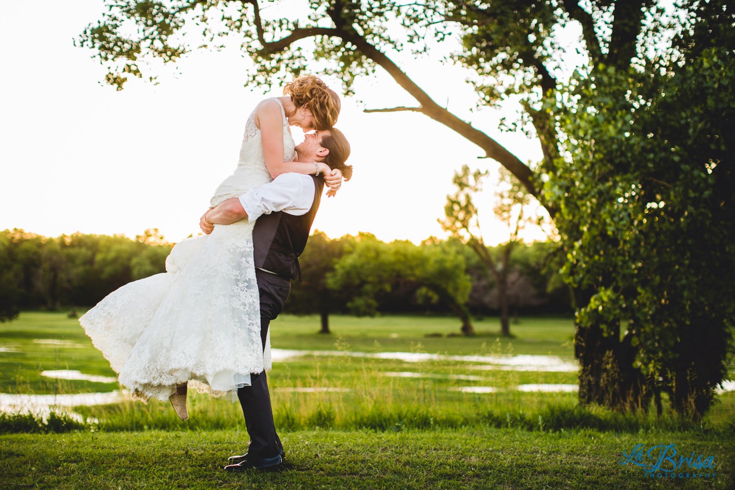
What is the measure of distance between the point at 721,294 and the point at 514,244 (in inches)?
1385

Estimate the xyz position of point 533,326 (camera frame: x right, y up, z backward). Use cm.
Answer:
(1715, -841, -5844)

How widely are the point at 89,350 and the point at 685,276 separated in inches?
944

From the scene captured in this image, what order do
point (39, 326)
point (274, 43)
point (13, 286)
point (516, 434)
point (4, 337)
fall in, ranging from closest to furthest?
point (516, 434) < point (274, 43) < point (13, 286) < point (4, 337) < point (39, 326)

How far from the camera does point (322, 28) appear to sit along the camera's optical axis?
347 inches

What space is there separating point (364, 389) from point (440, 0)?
5.98 m

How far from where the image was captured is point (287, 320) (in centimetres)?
6288

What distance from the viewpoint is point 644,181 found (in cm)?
643

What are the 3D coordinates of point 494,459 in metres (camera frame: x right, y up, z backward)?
(0.98, -1.66, -4.38)

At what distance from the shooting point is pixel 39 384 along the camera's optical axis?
6.79 meters

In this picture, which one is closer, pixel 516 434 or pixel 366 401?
pixel 516 434

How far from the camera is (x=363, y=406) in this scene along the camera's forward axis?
6.81m

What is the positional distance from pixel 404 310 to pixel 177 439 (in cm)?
6997

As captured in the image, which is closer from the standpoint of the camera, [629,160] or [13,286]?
[629,160]

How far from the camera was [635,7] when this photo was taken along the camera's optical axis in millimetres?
8000

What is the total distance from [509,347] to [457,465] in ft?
15.6

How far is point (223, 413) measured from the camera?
669 centimetres

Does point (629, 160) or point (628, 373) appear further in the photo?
point (628, 373)

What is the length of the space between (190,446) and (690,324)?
6.21 m

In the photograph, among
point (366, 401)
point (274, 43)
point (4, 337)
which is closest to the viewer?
point (366, 401)

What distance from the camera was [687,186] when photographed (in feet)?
19.5

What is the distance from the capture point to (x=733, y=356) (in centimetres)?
740

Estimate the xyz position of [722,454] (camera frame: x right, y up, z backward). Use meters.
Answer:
(3.01, -1.78, -4.80)
